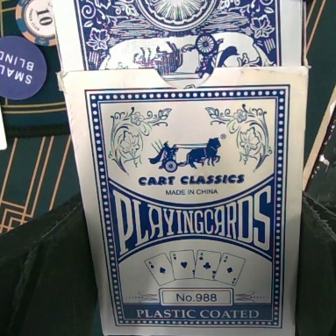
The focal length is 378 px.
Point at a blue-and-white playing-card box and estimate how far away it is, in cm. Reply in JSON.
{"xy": [186, 204], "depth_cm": 10.7}
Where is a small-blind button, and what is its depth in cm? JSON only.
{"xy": [18, 66], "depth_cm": 27.9}
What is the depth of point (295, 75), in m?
0.10
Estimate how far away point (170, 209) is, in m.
0.11
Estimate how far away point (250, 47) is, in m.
0.10
